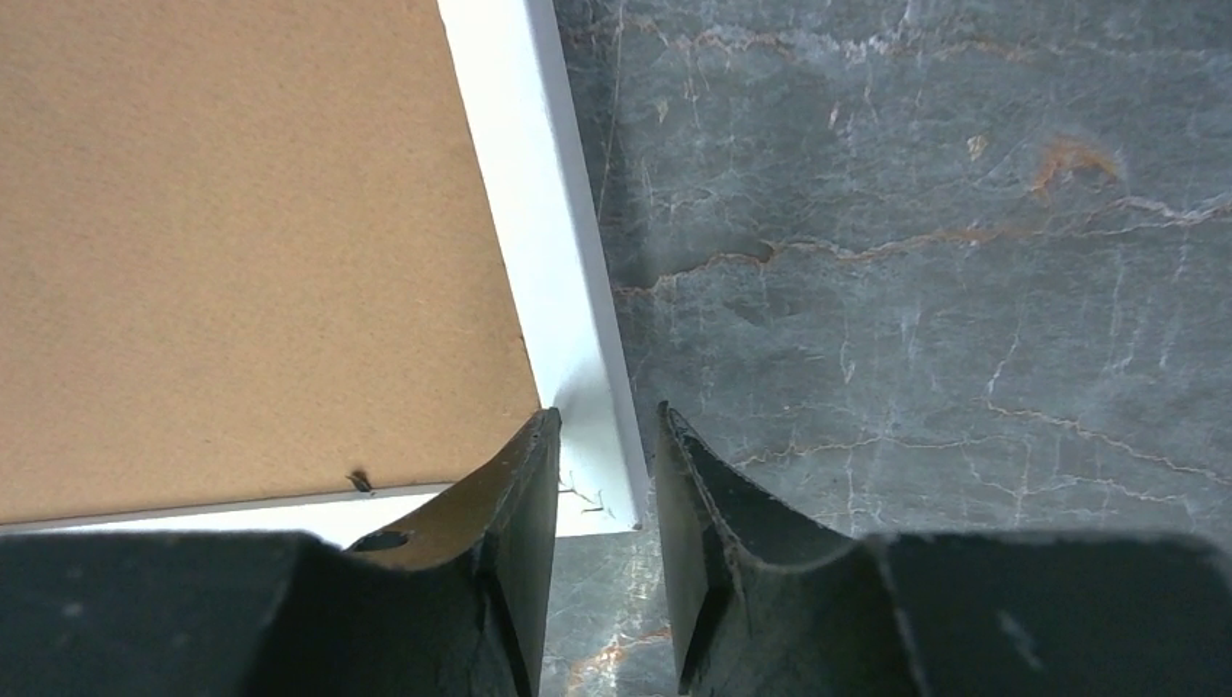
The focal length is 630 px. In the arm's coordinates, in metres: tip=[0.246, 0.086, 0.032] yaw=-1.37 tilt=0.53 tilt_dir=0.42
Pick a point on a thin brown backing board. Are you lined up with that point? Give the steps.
Thin brown backing board: pixel (263, 334)
Spot straight below the gripper: (612, 400)
Gap right in the image ~ -0.106 m
Gap up in the image ~ 0.006 m
Image right, in the arm's axes = (cos(yaw), sin(yaw)) = (cos(-1.37), sin(-1.37)) = (0.199, -0.980)
Image up, in the arm's axes = (-sin(yaw), cos(yaw)) = (0.980, 0.199)
Move = gap right * image right + gap up * image up = -0.106 * (0.199, -0.980) + 0.006 * (0.980, 0.199) = (-0.015, 0.105) m
Goal = tip + move = (0.246, 0.086) + (-0.015, 0.105) = (0.231, 0.191) m
Length of the move = sqrt((-0.015)**2 + 0.105**2) = 0.106 m
Lined up (within 0.02 m)? 0.106 >= 0.02, so no
